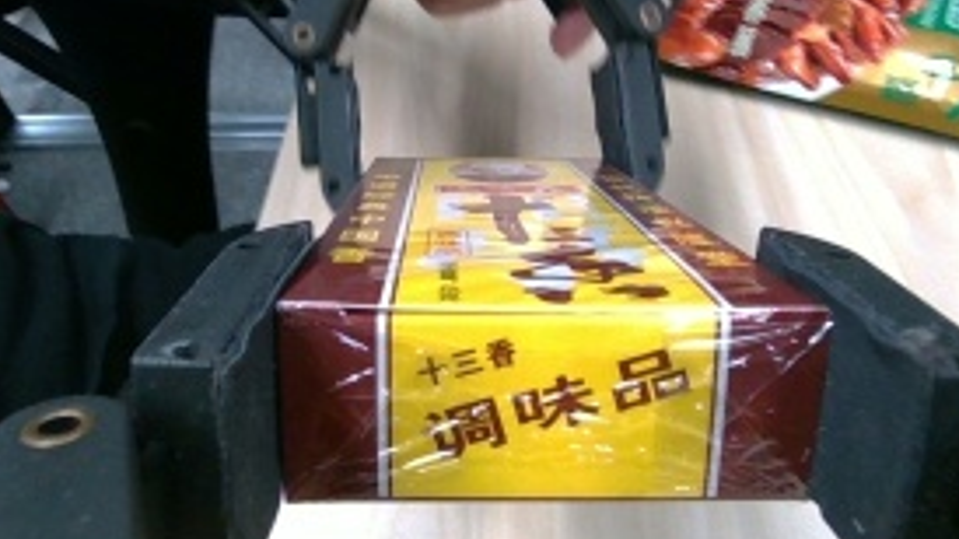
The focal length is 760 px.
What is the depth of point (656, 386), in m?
0.076
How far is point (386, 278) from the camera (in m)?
0.083
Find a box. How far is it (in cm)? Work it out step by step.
Location: (544, 348)
Opposite edges: (281, 329), (827, 325)
Size in the image = √((827 − 281)² + (329 − 325)²) = 546 px
Physical size ≈ 5.5 cm
Depth = focal length × physical size ÷ size in the image = 760 × 5.5 ÷ 546 = 7.7 cm
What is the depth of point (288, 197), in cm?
29.4
